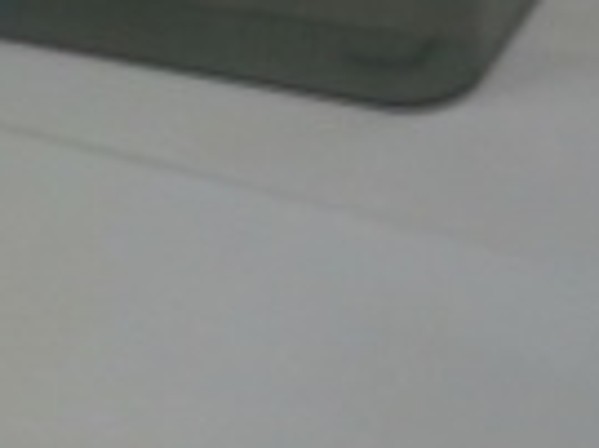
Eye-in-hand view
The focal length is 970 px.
the depth at the spot at pixel column 321, row 73?
Options: 570mm | 58mm | 266mm | 124mm
Answer: 266mm
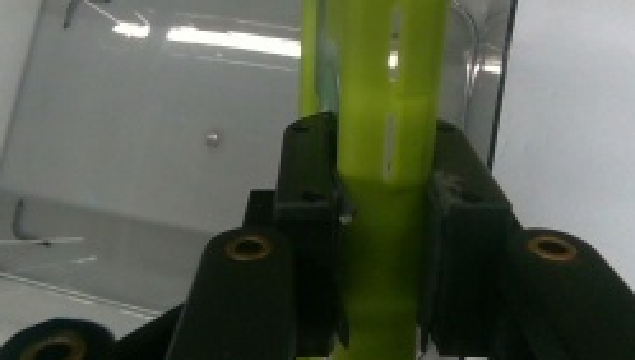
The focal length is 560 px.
the depth at the spot at pixel column 577, row 162?
Options: 66mm | 453mm | 238mm | 125mm
Answer: 238mm
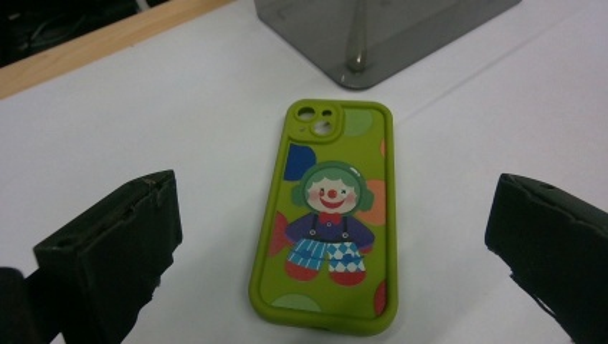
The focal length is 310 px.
the depth at the green phone case at column 324, row 218?
Options: 180mm | 107mm | 506mm | 302mm
Answer: 180mm
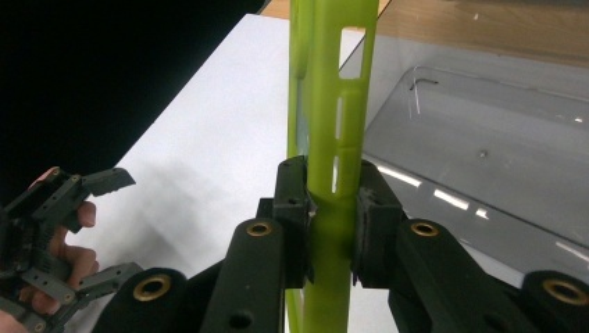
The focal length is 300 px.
the depth at the green case at column 331, row 132?
Options: 79mm | 162mm
Answer: 79mm
